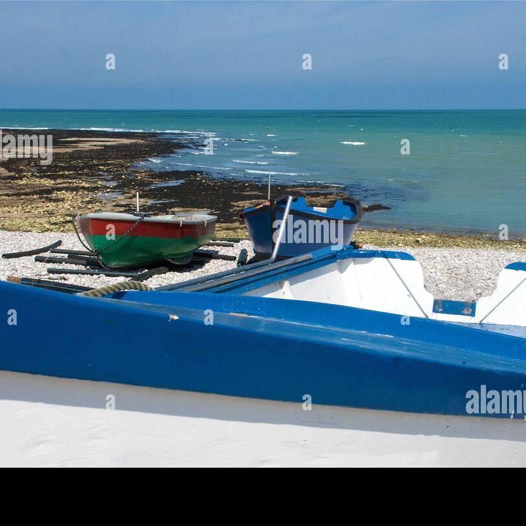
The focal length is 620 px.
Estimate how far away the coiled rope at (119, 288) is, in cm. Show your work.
Endpoints: (77, 295), (149, 285)
Real span ≈ 36.8 cm
Span in pixels = √((149 - 77)² + (295 - 285)²) = 73 px
Depth = focal length · real span / span in pixels = 620 · 36.8 / 73 = 312.5 cm
